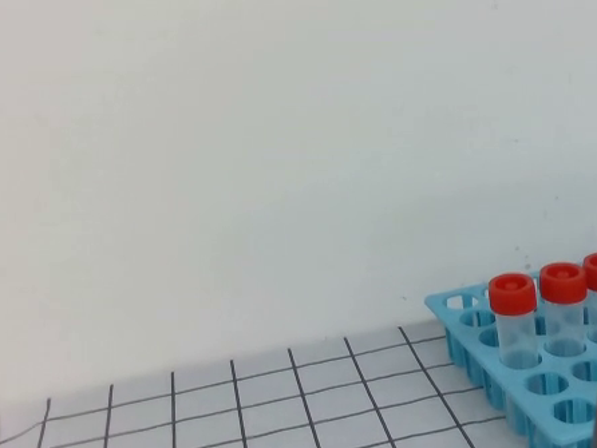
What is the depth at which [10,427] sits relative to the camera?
61.3cm

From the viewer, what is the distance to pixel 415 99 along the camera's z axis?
2.045 ft

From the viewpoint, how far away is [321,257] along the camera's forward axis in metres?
0.65

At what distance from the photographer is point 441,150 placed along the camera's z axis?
639 mm

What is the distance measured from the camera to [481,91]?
0.63 meters

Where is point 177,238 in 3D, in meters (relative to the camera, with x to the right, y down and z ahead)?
(-0.091, 0.011, 0.624)

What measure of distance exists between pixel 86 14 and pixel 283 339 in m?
0.29

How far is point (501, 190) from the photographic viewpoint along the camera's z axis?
0.66m

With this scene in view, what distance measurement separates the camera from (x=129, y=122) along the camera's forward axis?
59.4cm

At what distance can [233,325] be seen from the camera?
65.2 centimetres

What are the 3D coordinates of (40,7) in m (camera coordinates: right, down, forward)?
(-0.173, -0.147, 0.562)

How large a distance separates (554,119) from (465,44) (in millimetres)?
100

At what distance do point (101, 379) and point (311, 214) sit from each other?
20.5 centimetres

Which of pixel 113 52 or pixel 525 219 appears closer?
pixel 113 52

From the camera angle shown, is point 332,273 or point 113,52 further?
point 332,273

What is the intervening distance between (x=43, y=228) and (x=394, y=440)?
0.29 meters

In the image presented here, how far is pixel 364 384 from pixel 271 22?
0.27m

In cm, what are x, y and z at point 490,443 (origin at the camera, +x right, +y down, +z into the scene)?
(12.1, 13.8, 51.2)

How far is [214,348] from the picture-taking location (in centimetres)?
65.5

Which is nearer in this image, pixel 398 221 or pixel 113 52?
pixel 113 52

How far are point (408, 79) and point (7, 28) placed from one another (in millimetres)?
286
